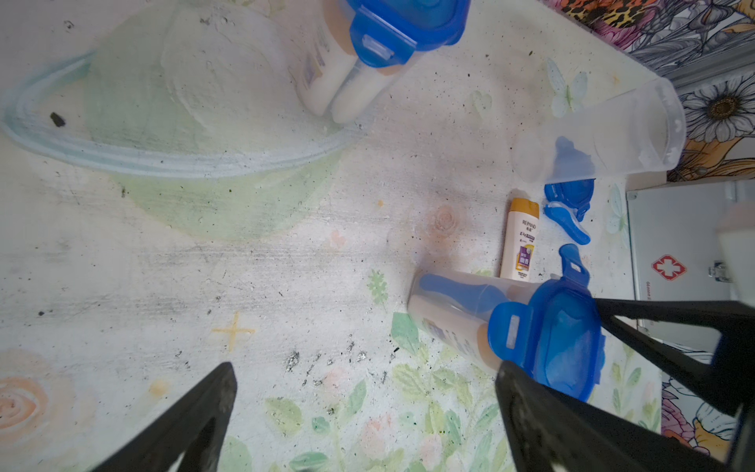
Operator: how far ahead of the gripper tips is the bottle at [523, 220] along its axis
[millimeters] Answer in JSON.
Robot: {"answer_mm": 248}
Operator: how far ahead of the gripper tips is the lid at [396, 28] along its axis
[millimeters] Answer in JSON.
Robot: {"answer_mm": 94}
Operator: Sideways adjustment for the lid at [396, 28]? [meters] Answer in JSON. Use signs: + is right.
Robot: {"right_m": 0.014}
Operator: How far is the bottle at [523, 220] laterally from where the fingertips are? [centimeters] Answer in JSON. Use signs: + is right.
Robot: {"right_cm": 20.0}
